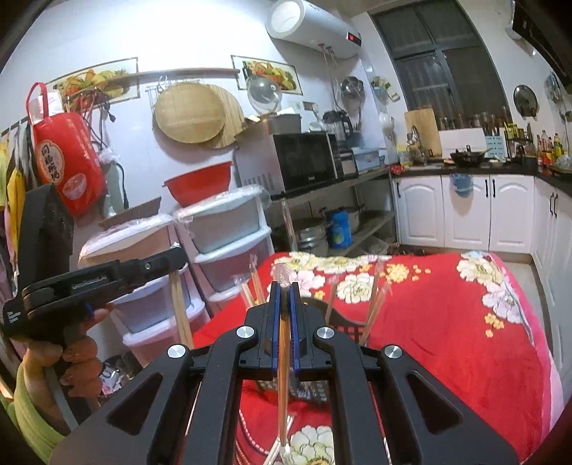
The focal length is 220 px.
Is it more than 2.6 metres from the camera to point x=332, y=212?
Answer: No.
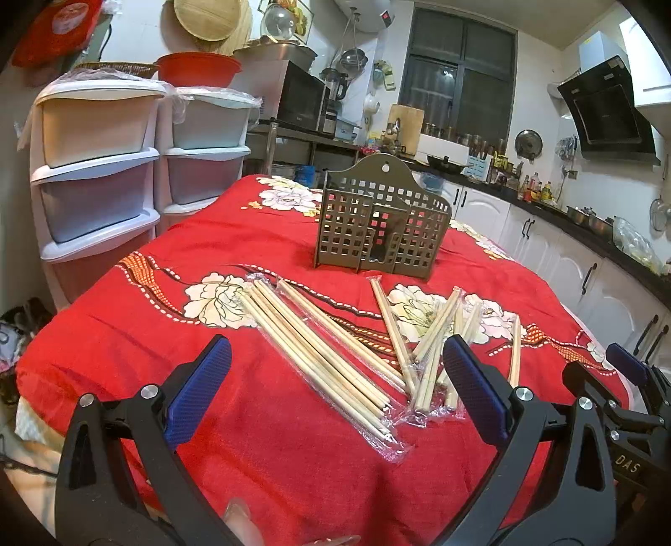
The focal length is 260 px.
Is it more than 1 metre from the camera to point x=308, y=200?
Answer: No.
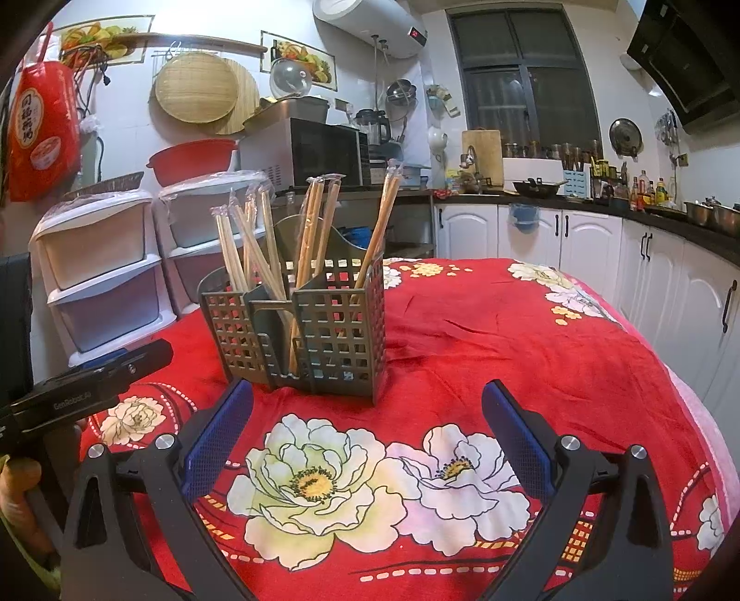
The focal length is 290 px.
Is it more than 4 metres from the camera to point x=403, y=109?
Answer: No.
